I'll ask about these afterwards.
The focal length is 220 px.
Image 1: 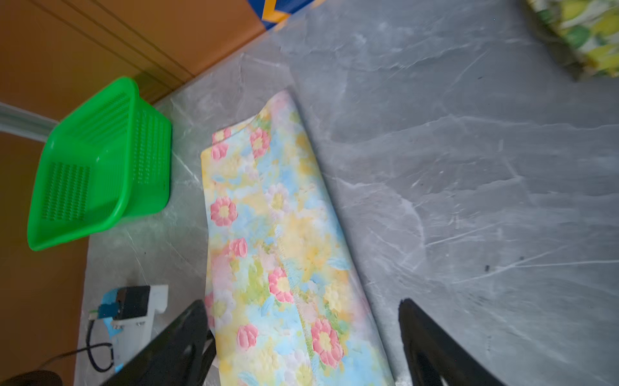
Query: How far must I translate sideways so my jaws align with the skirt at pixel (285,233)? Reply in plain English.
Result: 2.6 cm left, approximately.
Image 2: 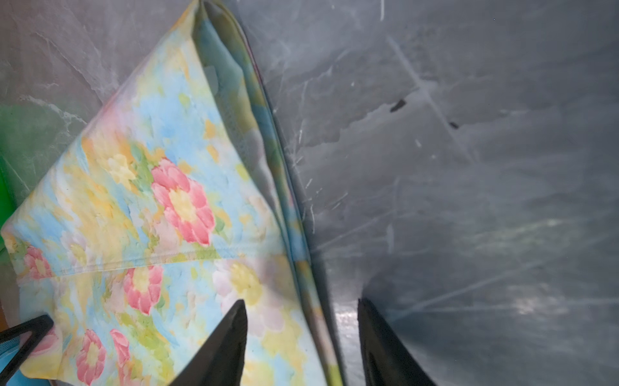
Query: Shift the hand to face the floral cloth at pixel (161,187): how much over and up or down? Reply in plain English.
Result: About 8.8 cm left and 2.9 cm up.
